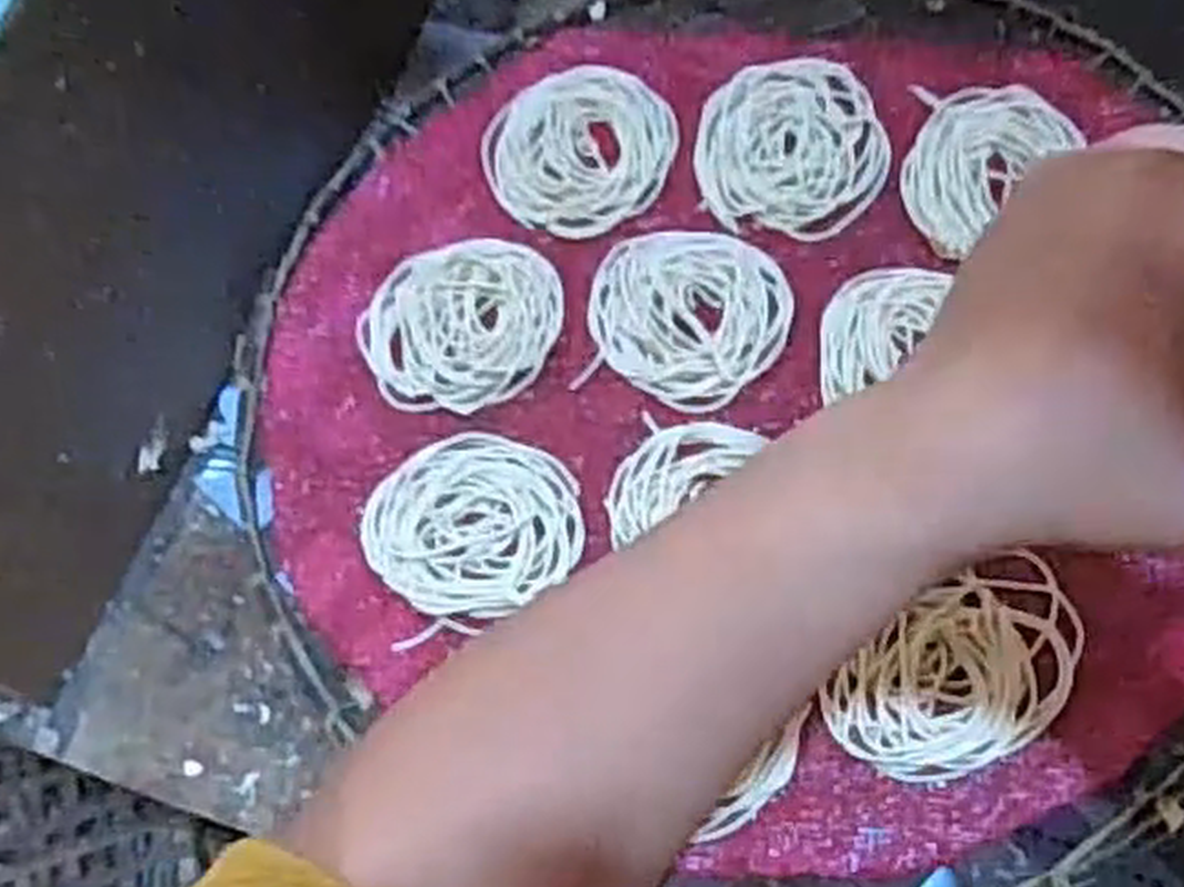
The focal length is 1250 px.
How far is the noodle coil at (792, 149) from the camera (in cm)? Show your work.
Edge pixels: (693, 150), (891, 150)
True span ≈ 7.7 cm
Span in the image = 891 − 693 = 198 px
Distance = focal length × true span / span in the image = 1250 × 7.7 / 198 = 48.6 cm
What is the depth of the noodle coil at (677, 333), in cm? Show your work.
Edge pixels: (586, 319), (793, 319)
True span ≈ 7.7 cm
Span in the image = 793 − 586 = 207 px
Distance = focal length × true span / span in the image = 1250 × 7.7 / 207 = 46.5 cm
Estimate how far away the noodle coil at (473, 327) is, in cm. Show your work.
Edge pixels: (356, 327), (563, 327)
True span ≈ 7.6 cm
Span in the image = 563 − 356 = 207 px
Distance = focal length × true span / span in the image = 1250 × 7.6 / 207 = 45.9 cm
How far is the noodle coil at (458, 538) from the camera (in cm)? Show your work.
Edge pixels: (374, 577), (572, 475)
True span ≈ 7.8 cm
Span in the image = √((572 − 374)² + (577 − 475)²) = 223 px
Distance = focal length × true span / span in the image = 1250 × 7.8 / 223 = 43.7 cm
